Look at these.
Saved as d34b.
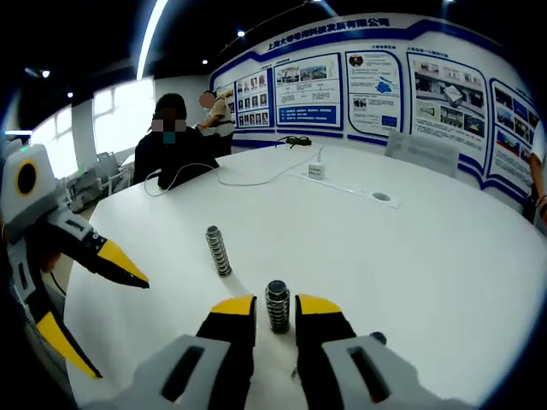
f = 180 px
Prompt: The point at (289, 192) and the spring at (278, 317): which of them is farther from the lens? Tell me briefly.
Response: Probably the point at (289, 192).

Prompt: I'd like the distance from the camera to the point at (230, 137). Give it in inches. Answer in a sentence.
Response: It's about 87.7 in away.

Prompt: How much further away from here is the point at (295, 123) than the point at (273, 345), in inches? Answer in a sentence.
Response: The point at (295, 123) sits 93.4 in further back.

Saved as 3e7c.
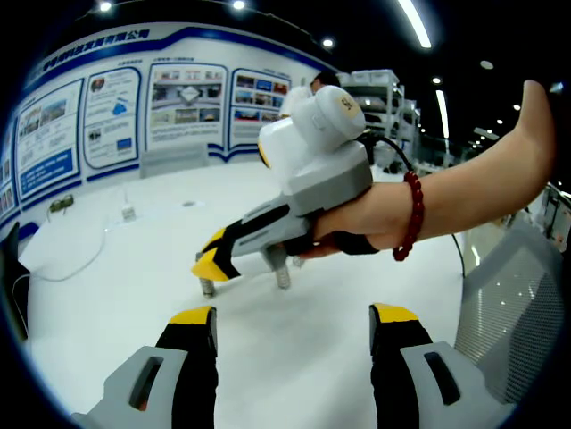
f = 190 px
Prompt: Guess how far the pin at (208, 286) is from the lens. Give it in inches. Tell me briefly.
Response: Estimated at 7.6 in.

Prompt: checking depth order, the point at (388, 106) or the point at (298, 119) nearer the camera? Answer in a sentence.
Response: That's the point at (298, 119).

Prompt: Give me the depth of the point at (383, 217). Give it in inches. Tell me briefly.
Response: About 4.6 in from the camera.

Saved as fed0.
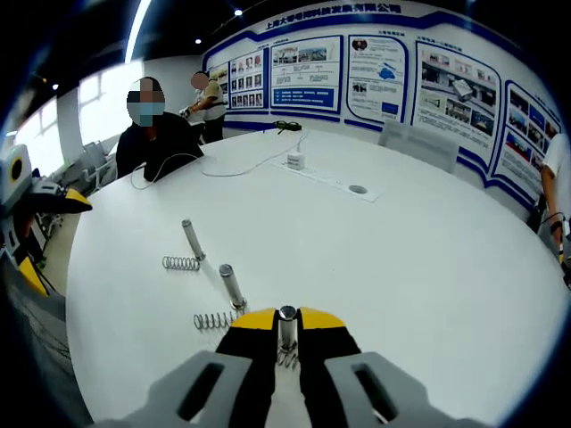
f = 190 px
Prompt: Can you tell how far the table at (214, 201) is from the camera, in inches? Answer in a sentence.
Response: It's roughly 13.3 in from the lens.

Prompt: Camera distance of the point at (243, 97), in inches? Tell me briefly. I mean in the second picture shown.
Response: 78.8 in.

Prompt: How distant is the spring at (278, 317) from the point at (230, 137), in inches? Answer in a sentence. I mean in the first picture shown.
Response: I'd say 96.8 in.

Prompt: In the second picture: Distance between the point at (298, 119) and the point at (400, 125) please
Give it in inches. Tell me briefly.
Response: Around 132.7 in, point to point.

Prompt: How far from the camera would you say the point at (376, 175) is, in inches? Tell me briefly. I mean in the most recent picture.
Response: Roughly 18.3 in.

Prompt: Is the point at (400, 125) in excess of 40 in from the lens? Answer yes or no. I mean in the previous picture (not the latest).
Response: yes

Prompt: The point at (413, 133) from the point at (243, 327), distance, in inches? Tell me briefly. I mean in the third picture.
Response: About 40.1 in.

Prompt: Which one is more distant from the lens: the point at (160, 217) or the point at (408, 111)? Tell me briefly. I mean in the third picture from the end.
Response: the point at (408, 111)

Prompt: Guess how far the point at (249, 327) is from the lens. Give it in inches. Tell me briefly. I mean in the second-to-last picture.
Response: Close to 6.6 in.

